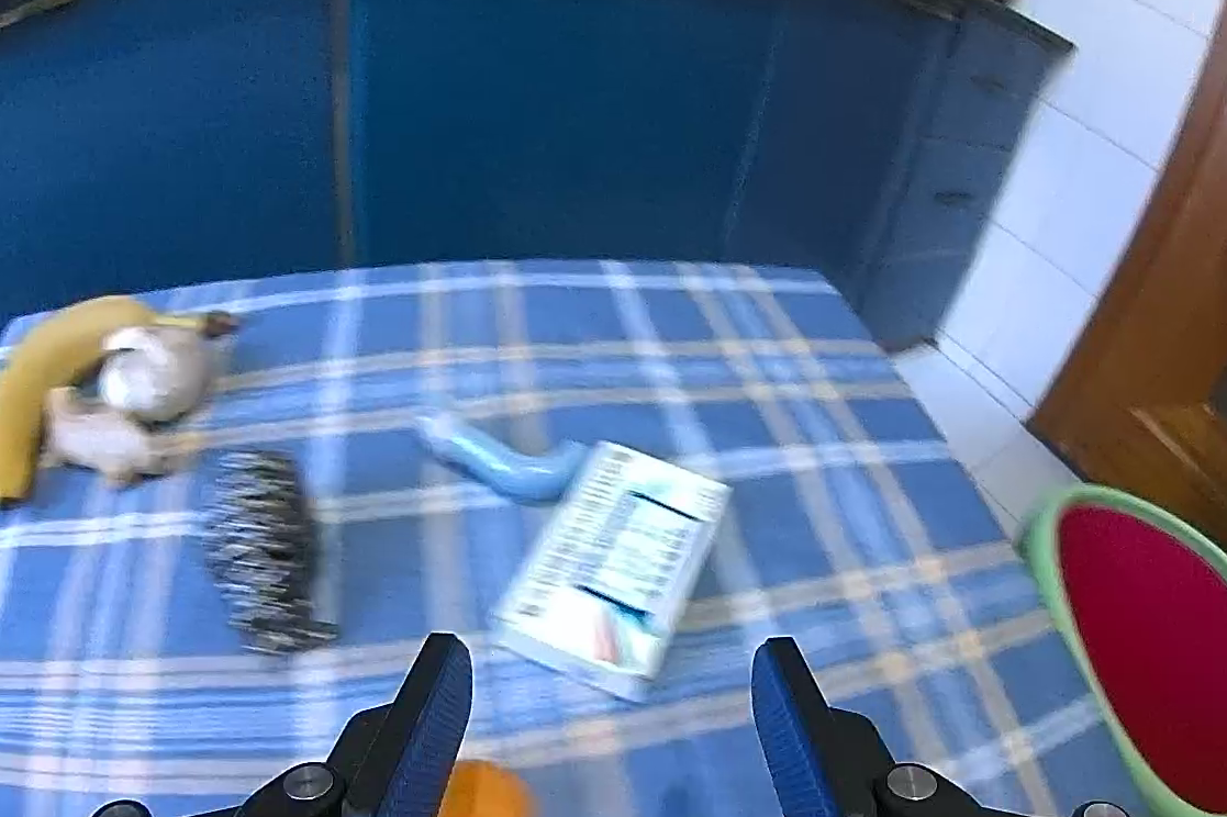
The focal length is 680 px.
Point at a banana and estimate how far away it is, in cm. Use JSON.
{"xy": [62, 346], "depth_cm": 25.0}
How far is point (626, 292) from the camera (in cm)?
37.8
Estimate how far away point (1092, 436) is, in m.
1.15
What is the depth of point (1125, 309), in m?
0.99
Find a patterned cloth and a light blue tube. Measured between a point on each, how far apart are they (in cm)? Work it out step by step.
Patterned cloth: at (49, 658), depth ≈ 17.7 cm
Light blue tube: at (513, 474), depth ≈ 25.5 cm
Offset in the image plane ≈ 18.2 cm
Depth offset = 25.5 - 17.7 = 7.8 cm
Straight-line distance = √(offset in the image plane² + depth offset²) = √(18.2² + 7.8²) = 19.8 cm
